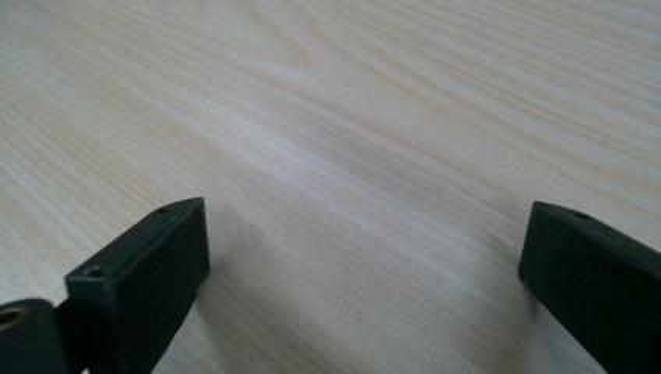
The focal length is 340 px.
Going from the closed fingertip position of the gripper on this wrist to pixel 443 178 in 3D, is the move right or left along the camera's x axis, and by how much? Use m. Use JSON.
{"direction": "right", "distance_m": 0.029}

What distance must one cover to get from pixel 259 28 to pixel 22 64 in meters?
0.097

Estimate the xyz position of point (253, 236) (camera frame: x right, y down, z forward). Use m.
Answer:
(-0.023, 0.015, 0.103)

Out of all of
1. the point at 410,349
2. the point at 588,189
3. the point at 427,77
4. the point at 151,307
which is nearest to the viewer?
the point at 151,307

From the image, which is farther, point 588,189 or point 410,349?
point 588,189

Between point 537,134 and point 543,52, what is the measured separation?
0.146 ft

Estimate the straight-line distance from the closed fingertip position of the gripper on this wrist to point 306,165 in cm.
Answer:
2.2

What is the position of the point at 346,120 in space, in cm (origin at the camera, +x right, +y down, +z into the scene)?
(0.6, -2.4, 12.3)

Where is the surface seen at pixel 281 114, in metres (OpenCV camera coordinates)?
(-0.018, -0.027, 0.125)

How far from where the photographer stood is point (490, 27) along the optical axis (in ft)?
0.483

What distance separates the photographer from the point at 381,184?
0.111 meters

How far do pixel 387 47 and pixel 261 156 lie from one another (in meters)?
0.072

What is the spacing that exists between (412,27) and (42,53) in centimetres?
15.6

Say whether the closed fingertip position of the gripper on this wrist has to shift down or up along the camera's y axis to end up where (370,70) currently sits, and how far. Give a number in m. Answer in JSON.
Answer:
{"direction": "up", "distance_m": 0.053}

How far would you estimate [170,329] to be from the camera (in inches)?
2.66

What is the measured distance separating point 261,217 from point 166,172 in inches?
1.47

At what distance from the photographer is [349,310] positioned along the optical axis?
9.3cm

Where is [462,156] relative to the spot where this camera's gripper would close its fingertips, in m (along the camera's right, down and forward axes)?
(0.037, -0.017, 0.004)

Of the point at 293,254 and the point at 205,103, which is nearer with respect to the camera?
the point at 293,254

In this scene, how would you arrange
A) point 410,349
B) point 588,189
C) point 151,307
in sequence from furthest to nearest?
point 588,189 → point 410,349 → point 151,307

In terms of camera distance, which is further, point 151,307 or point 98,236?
point 98,236

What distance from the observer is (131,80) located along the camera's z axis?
0.436 feet

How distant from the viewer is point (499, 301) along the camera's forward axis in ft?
0.308

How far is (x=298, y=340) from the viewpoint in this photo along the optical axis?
9.0cm

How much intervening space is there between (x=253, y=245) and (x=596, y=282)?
8.3 centimetres

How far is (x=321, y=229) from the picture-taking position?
0.341 feet

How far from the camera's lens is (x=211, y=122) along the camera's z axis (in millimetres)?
123
